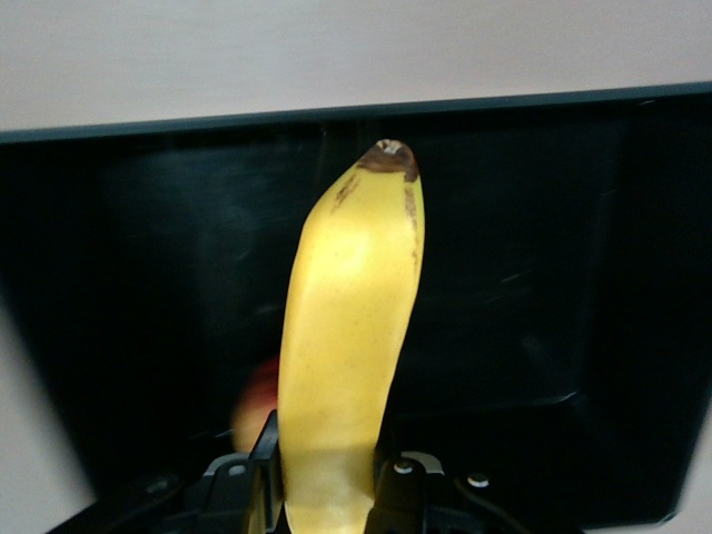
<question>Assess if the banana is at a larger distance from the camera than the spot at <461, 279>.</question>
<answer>No</answer>
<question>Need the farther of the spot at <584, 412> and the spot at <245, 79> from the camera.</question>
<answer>The spot at <584, 412></answer>
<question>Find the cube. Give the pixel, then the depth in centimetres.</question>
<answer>Not visible</answer>
